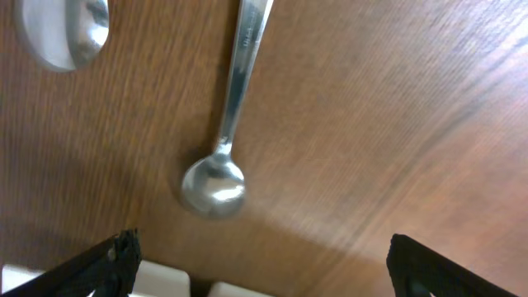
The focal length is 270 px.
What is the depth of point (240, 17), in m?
0.139
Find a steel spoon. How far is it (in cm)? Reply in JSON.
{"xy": [61, 25], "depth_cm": 13.7}
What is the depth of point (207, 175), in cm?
17.5
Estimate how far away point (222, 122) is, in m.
0.165
